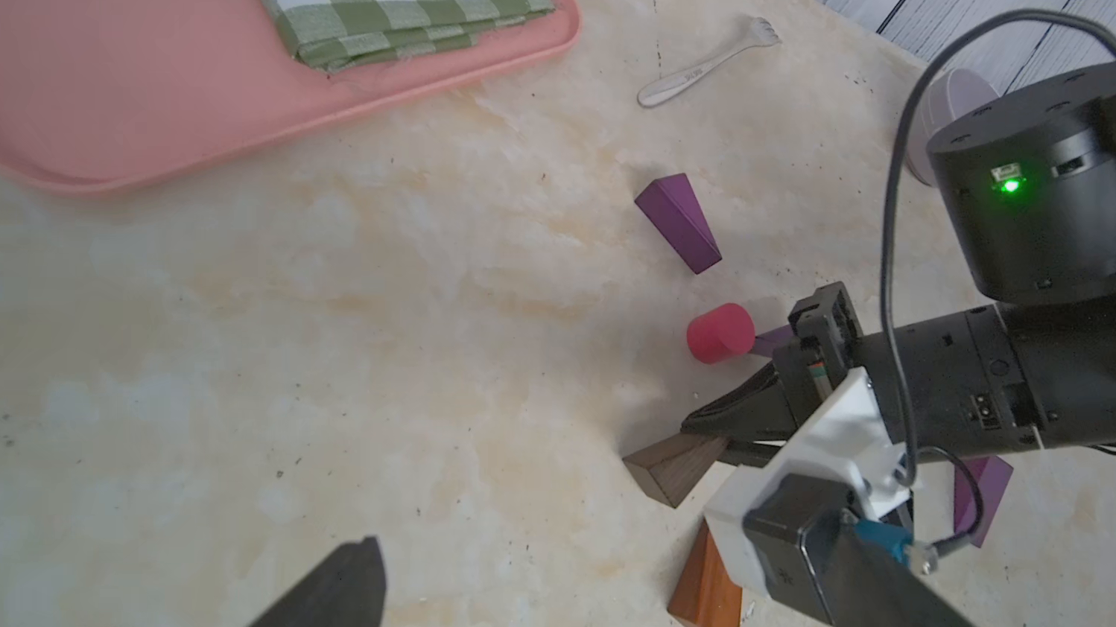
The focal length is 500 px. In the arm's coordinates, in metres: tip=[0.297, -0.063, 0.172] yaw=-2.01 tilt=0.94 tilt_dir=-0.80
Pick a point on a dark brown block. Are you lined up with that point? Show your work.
Dark brown block: at (667, 465)
Going straight down, the gripper lands at: (439, 520)
Gap right in the image ~ 0.106 m
Gap up in the image ~ 0.023 m
Image right, in the arm's axes = (cos(yaw), sin(yaw)) = (cos(-2.01), sin(-2.01)) = (-0.425, -0.905)
Image up, in the arm's axes = (-sin(yaw), cos(yaw)) = (0.905, -0.425)
Move = gap right * image right + gap up * image up = 0.106 * (-0.425, -0.905) + 0.023 * (0.905, -0.425) = (-0.024, -0.106) m
Target = tip + move = (0.297, -0.063) + (-0.024, -0.106) = (0.273, -0.169) m
Distance to move = sqrt((-0.024)**2 + (-0.106)**2) = 0.109 m
Lined up (within 0.02 m)? 0.109 >= 0.02, so no
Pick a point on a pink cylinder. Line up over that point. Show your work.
Pink cylinder: at (722, 332)
Going straight down, the gripper lands at: (439, 520)
Gap right in the image ~ 0.145 m
Gap up in the image ~ 0.093 m
Image right, in the arm's axes = (cos(yaw), sin(yaw)) = (cos(-2.01), sin(-2.01)) = (-0.425, -0.905)
Image up, in the arm's axes = (-sin(yaw), cos(yaw)) = (0.905, -0.425)
Move = gap right * image right + gap up * image up = 0.145 * (-0.425, -0.905) + 0.093 * (0.905, -0.425) = (0.023, -0.171) m
Target = tip + move = (0.297, -0.063) + (0.023, -0.171) = (0.320, -0.234) m
Distance to move = sqrt(0.023**2 + (-0.171)**2) = 0.173 m
Lined up to begin with (within 0.02 m)? 0.173 >= 0.02, so no
